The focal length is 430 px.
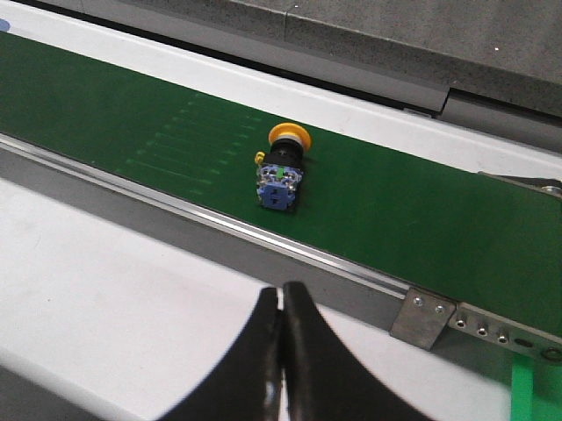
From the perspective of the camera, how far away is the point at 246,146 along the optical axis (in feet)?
1.271

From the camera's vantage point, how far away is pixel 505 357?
335mm

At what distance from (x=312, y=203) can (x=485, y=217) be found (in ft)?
0.448

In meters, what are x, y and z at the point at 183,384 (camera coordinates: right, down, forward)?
(-0.075, 0.136, 0.322)

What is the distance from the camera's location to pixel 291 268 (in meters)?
0.352

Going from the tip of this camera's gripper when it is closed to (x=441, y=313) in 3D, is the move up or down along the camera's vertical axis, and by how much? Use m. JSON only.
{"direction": "down", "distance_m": 0.048}

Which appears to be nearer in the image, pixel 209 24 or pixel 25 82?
pixel 25 82

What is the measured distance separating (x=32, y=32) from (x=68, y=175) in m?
0.372

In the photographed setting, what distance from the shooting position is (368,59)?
485 mm

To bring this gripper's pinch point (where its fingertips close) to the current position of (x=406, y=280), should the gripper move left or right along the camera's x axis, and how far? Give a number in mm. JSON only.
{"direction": "right", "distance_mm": 85}

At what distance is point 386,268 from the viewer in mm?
310

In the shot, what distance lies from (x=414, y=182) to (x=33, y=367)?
333mm

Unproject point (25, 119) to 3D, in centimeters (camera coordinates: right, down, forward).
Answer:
(-24.2, -7.7, 40.7)

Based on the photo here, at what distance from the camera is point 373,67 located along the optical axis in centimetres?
50.1

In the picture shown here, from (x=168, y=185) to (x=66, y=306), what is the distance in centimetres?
13.2

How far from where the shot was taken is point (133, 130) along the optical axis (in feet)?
1.306

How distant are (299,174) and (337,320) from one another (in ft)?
0.420

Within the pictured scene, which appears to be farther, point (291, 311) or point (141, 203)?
point (141, 203)

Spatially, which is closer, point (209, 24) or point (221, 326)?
point (221, 326)

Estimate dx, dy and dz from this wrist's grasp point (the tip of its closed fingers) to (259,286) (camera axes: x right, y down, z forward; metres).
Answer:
(-0.023, 0.043, 0.263)

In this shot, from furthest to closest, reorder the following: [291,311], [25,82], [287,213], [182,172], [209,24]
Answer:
[209,24], [25,82], [182,172], [287,213], [291,311]

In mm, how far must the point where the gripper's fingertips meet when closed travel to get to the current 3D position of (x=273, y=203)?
221

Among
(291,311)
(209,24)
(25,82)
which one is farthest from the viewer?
(209,24)

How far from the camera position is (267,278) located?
1.237ft

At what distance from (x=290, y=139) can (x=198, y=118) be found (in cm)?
10.4

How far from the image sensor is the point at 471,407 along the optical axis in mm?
317

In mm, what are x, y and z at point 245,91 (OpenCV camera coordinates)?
(-50, -142, 556)
